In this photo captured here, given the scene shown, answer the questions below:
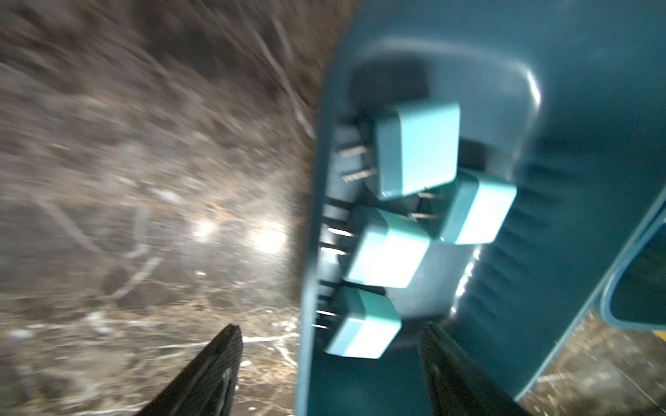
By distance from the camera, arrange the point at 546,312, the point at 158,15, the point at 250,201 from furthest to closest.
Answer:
the point at 546,312
the point at 250,201
the point at 158,15

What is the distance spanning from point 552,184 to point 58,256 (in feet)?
0.99

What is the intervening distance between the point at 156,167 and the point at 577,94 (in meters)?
0.24

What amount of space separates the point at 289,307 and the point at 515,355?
0.17 metres

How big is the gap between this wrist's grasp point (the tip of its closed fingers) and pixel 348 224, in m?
0.07

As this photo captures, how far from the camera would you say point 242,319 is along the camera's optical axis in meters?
0.17

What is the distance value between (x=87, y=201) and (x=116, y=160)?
1.10 inches

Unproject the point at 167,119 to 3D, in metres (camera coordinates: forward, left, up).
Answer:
(0.115, 0.080, 0.039)

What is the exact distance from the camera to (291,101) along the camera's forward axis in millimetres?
122

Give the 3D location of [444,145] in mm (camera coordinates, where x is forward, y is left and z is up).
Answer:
(123, -61, 28)

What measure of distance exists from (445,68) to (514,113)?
0.06 meters

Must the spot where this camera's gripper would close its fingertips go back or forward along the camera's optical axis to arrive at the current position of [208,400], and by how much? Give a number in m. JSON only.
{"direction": "back", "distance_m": 0.022}

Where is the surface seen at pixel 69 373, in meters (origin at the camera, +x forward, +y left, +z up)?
(0.164, 0.182, -0.112)

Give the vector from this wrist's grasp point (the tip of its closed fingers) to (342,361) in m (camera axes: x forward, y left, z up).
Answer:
(0.099, -0.011, -0.073)

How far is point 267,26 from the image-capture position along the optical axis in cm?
10.8

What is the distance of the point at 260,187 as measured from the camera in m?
0.14

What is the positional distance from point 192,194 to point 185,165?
1.6 centimetres

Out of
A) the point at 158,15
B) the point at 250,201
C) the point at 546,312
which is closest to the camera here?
the point at 158,15

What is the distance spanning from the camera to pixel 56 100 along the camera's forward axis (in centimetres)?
10.5

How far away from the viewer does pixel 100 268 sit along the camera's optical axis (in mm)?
138

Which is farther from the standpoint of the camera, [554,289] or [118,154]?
[554,289]

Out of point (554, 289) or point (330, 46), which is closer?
point (330, 46)

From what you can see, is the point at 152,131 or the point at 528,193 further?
the point at 528,193

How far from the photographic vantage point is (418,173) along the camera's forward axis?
0.412 ft

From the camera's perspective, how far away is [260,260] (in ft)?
0.51

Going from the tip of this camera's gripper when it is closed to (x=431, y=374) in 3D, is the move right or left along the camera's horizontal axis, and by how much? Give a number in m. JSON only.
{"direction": "right", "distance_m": 0.038}

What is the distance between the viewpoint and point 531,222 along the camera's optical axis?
166mm
